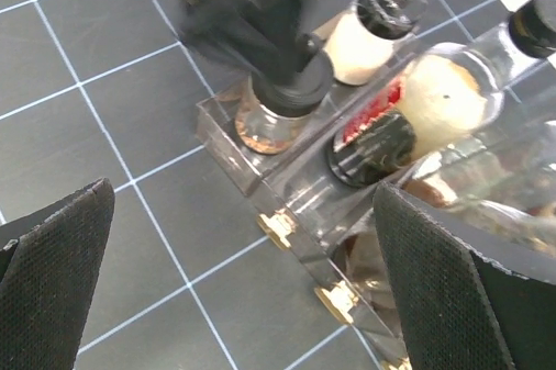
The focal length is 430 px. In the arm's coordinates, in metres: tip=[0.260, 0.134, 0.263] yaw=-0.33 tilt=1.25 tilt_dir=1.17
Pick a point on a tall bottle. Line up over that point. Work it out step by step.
Tall bottle: at (447, 94)
Where the gripper would land: (186, 262)
Gap right in the image ≈ 0.148 m
Gap up in the image ≈ 0.093 m
Image right, in the arm's axes = (cos(yaw), sin(yaw)) = (cos(-0.33), sin(-0.33)) = (0.946, -0.324)
Image up, in the arm's axes = (-sin(yaw), cos(yaw)) = (0.324, 0.946)
Move = gap right × image right + gap up × image up = 0.148 × (0.946, -0.324) + 0.093 × (0.324, 0.946) = (0.170, 0.040) m
New position = tip + move = (0.260, 0.134) + (0.170, 0.040) = (0.430, 0.174) m
Distance to move = √(0.170² + 0.040²) = 0.175 m
Lined up before moving (within 0.02 m)? 0.175 ≥ 0.02, so no
